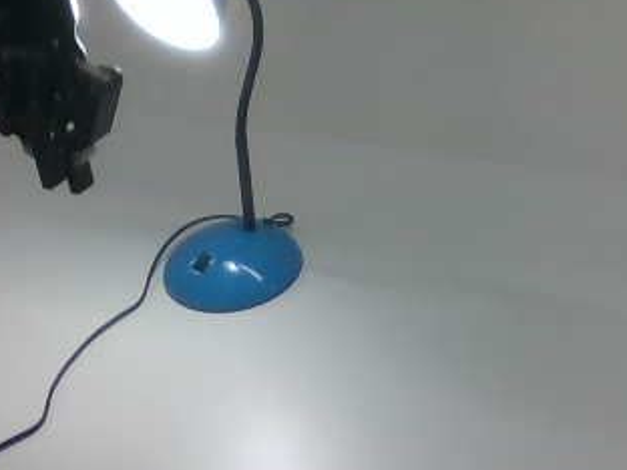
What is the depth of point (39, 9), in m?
0.827
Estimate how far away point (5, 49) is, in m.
0.835
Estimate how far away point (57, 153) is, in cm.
92.6
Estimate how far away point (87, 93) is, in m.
0.849
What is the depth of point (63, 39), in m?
0.845
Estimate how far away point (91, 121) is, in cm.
86.1
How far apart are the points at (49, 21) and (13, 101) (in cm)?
8.1
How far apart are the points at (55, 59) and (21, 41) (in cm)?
2.9
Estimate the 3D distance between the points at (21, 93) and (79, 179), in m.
0.077
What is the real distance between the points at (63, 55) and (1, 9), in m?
0.053
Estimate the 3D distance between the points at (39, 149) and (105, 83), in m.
0.095
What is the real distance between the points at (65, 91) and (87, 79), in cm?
2.2
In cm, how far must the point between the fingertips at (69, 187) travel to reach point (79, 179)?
2.4
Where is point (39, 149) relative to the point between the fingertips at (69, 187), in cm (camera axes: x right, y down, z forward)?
-1.9, -2.8, -1.8
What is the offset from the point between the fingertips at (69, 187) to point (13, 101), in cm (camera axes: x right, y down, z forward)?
-3.3, -6.2, -4.2
